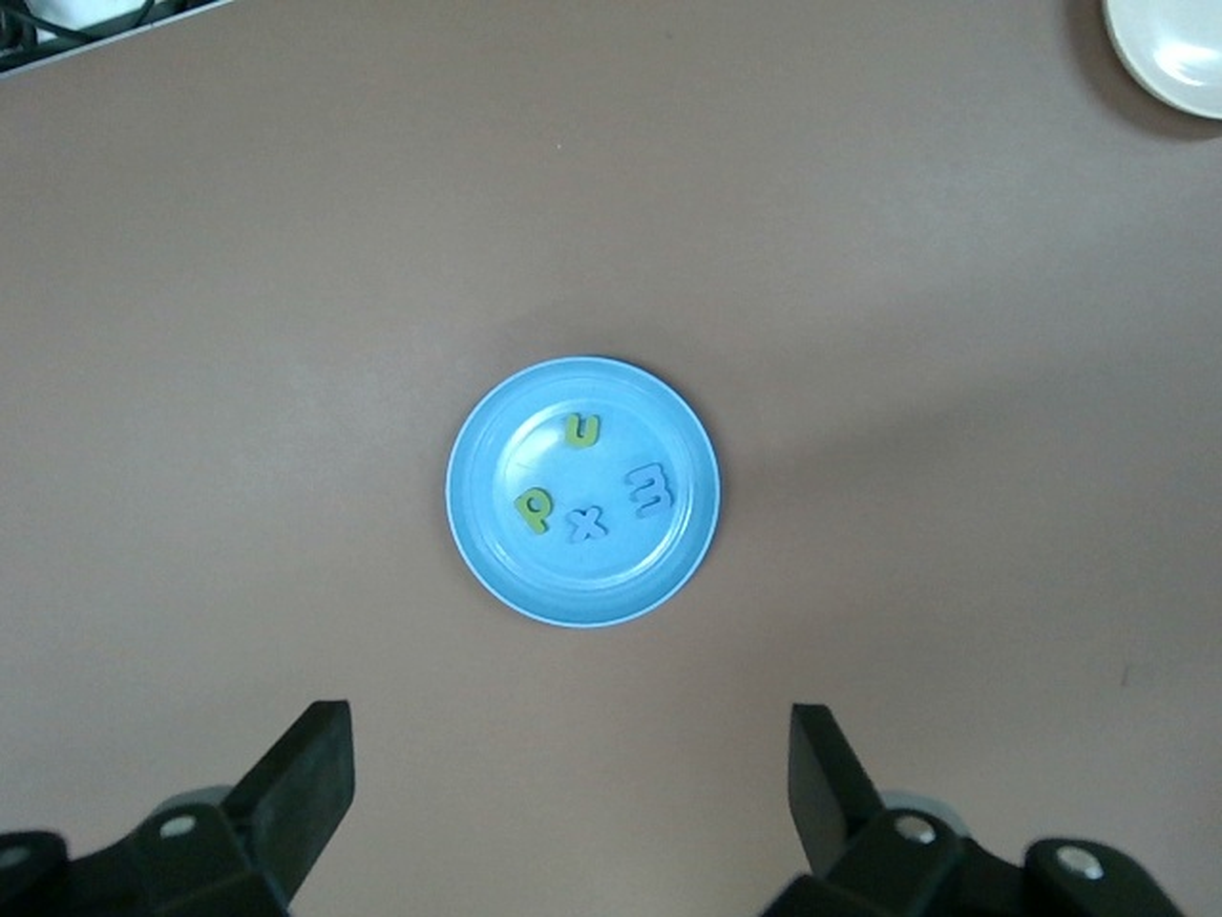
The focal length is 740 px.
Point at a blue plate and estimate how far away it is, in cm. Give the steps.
Pixel: (583, 486)
Edges: (447, 491), (718, 491)
Size in the image = 718 − 447 = 271 px
Actual size ≈ 20.0 cm
Distance from the camera = focal length × actual size ÷ size in the image = 740 × 20.0 ÷ 271 = 54.6 cm
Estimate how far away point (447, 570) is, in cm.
57.4
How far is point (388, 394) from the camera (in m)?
0.559
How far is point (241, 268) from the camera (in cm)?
54.8
